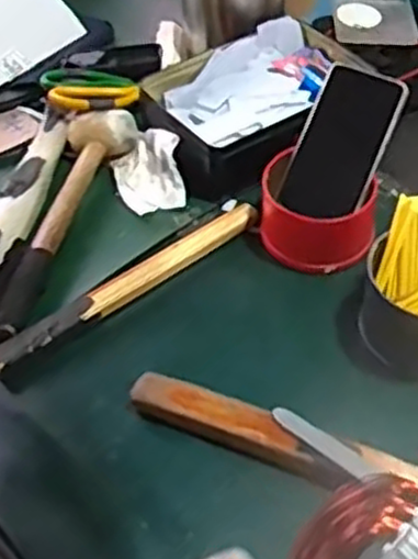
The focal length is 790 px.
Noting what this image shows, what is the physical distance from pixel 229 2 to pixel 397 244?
399mm

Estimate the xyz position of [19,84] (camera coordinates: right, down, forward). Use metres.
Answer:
(-0.215, -0.223, 0.910)

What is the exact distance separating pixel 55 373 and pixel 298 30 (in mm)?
462

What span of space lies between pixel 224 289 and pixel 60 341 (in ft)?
0.464

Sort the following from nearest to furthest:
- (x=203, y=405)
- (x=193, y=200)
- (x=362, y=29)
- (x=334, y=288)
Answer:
(x=203, y=405)
(x=334, y=288)
(x=193, y=200)
(x=362, y=29)

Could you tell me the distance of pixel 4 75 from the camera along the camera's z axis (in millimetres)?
911

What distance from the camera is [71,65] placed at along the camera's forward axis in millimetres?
884

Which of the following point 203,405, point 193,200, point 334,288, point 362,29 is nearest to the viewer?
point 203,405

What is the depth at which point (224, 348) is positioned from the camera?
25.95 inches

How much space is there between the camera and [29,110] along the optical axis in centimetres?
89.7

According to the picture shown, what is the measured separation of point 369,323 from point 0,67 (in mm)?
526

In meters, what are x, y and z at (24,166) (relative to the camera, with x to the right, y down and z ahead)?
(-0.174, -0.109, 0.769)

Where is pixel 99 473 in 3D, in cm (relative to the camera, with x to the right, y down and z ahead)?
(-7.6, 13.6, 60.0)

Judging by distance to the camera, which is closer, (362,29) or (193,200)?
(193,200)

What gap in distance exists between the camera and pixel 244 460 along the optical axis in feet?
1.905

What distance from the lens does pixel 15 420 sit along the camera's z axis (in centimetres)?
63.2

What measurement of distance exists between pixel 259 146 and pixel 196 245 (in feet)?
0.370

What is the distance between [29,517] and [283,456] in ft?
0.594

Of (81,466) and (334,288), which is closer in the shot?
(81,466)

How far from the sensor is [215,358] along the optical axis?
0.655 meters

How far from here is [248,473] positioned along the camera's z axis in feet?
1.885

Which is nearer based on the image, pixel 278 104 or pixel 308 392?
pixel 308 392

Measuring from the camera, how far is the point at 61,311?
67.8 centimetres
